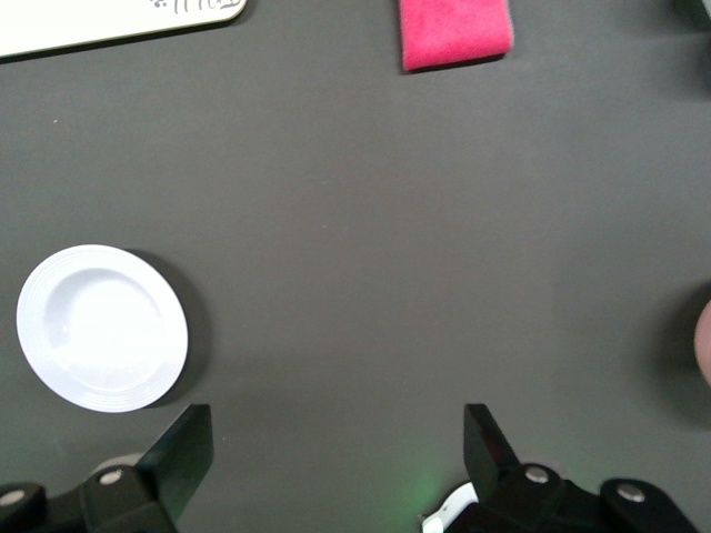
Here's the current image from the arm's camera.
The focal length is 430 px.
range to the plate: 22.3 inches
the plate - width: 8.8 inches
